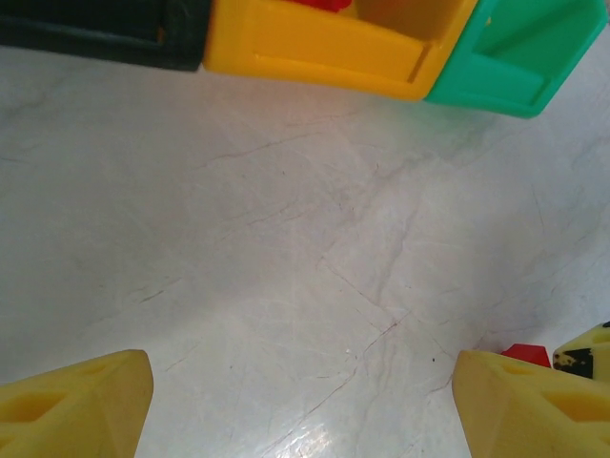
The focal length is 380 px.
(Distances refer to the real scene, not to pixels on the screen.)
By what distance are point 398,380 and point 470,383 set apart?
0.122 metres

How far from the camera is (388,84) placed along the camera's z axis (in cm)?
18.1

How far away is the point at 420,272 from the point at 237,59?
0.153m

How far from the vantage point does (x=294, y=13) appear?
140mm

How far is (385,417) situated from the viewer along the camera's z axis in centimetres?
19.0

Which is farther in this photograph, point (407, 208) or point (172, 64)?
point (407, 208)

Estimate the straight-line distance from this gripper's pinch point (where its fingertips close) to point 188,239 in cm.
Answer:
8.2

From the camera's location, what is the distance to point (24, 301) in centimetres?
12.1

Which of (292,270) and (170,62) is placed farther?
(292,270)

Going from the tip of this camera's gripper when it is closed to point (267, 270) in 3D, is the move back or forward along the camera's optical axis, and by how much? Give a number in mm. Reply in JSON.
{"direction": "forward", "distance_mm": 76}

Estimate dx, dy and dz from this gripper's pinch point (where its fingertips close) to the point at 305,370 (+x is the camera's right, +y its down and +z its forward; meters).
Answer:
(0.002, 0.029, 0.078)

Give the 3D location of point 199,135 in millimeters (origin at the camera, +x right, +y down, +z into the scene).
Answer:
(-43, -41, 162)

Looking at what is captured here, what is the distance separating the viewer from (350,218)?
199 millimetres

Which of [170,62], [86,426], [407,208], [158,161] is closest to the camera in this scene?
[86,426]

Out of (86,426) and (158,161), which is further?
(158,161)

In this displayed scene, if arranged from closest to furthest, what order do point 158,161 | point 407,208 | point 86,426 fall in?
point 86,426 < point 158,161 < point 407,208

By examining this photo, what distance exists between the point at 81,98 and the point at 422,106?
7.77 inches

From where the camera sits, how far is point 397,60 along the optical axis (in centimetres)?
17.6

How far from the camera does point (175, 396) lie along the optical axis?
0.461 feet

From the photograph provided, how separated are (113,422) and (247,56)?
0.403ft

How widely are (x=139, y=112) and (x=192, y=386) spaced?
0.111 metres

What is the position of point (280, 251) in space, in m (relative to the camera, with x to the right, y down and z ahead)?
(-0.009, 0.010, 0.174)

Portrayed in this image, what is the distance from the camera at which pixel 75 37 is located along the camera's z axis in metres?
0.113

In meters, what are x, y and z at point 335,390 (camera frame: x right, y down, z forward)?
(0.017, 0.076, 0.177)

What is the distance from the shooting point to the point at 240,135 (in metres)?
0.173

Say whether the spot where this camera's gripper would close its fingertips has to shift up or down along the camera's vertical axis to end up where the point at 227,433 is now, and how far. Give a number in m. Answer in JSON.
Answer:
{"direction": "down", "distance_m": 0.046}

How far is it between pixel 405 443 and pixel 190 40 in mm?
210
